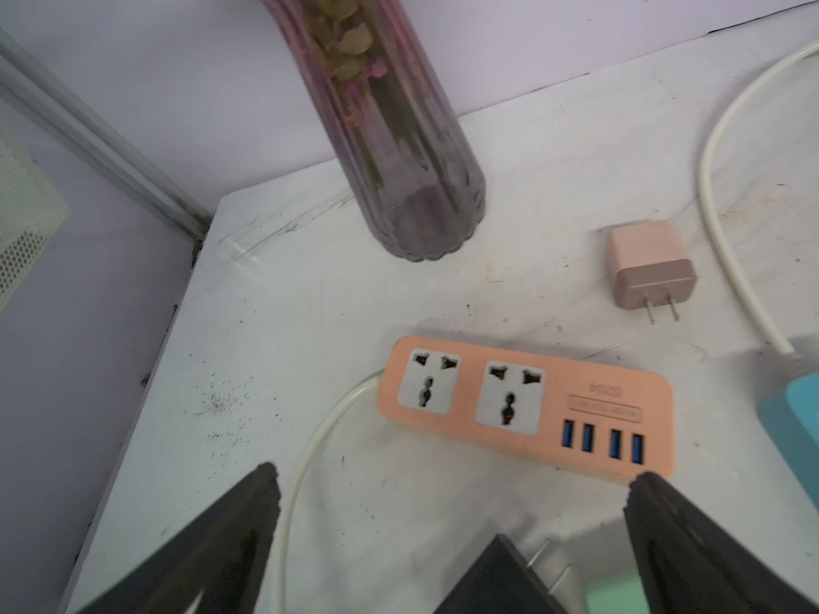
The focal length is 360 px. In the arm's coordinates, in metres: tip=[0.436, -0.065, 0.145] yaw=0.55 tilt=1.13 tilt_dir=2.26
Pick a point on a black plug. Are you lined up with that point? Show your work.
Black plug: at (500, 580)
Going straight down, the gripper lands at: (526, 533)
Gap right in the image ~ -0.010 m
Gap up in the image ~ -0.018 m
Image right, in the arm's axes = (cos(yaw), sin(yaw)) = (cos(0.55), sin(0.55)) = (0.853, 0.523)
Image up, in the arm's axes = (-sin(yaw), cos(yaw)) = (-0.523, 0.853)
Move = gap right * image right + gap up * image up = -0.010 * (0.853, 0.523) + (-0.018) * (-0.523, 0.853) = (0.001, -0.021) m
New position = tip + move = (0.436, -0.065) + (0.001, -0.021) = (0.437, -0.086) m
Distance to move = sqrt(0.001**2 + (-0.021)**2) = 0.021 m
Lined up (within 0.02 m)? 0.021 >= 0.02, so no
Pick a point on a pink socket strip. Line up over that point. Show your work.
Pink socket strip: at (525, 411)
Going straight down, the gripper lands at: (526, 533)
Gap right in the image ~ 0.010 m
Gap up in the image ~ 0.049 m
Image right, in the arm's axes = (cos(yaw), sin(yaw)) = (cos(0.55), sin(0.55)) = (0.853, 0.523)
Image up, in the arm's axes = (-sin(yaw), cos(yaw)) = (-0.523, 0.853)
Move = gap right * image right + gap up * image up = 0.010 * (0.853, 0.523) + 0.049 * (-0.523, 0.853) = (-0.017, 0.047) m
New position = tip + move = (0.436, -0.065) + (-0.017, 0.047) = (0.419, -0.018) m
Distance to move = sqrt((-0.017)**2 + 0.047**2) = 0.050 m
Lined up before the move (within 0.02 m)? 0.050 >= 0.02, so no
